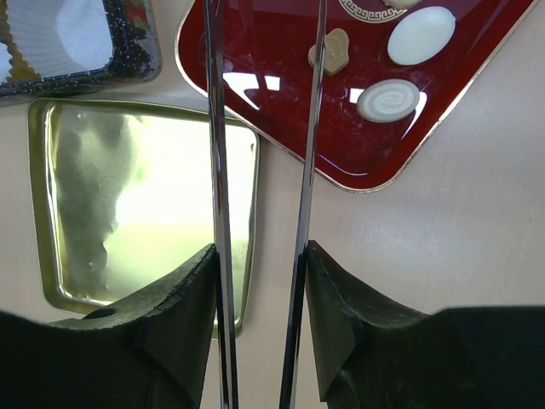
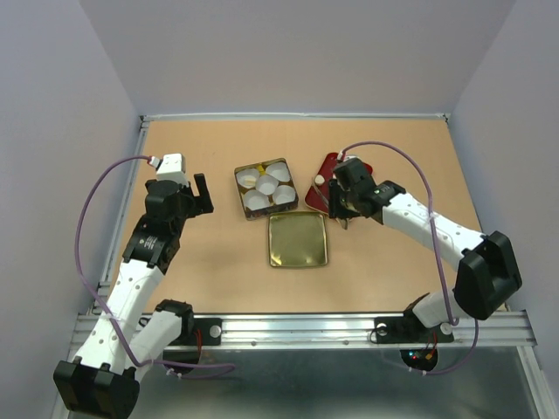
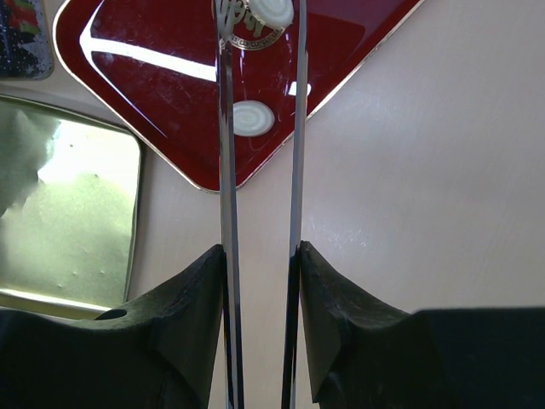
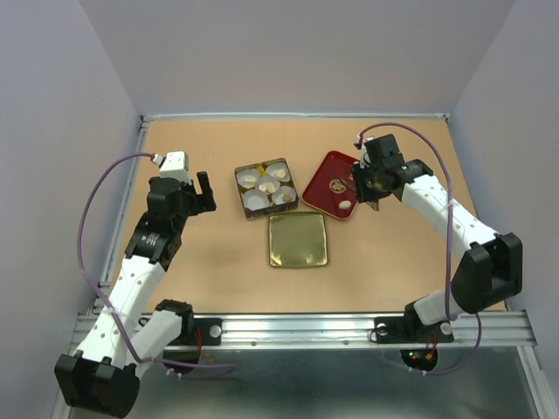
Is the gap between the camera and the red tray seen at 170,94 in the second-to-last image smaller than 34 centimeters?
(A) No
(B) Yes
(B)
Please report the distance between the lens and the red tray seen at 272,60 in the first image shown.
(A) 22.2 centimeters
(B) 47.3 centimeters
(A)
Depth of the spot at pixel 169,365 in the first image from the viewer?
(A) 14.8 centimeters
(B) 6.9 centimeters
(B)
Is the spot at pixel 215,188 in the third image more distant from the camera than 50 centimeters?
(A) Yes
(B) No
(B)
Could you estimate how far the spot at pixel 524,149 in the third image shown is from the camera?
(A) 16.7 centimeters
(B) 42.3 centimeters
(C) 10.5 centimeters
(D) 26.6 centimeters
(D)
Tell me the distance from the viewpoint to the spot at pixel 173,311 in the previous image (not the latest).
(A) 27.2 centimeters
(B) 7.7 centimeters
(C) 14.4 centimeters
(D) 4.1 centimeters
(B)
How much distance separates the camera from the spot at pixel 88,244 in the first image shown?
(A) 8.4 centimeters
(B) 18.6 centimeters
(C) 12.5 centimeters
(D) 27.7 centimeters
(D)
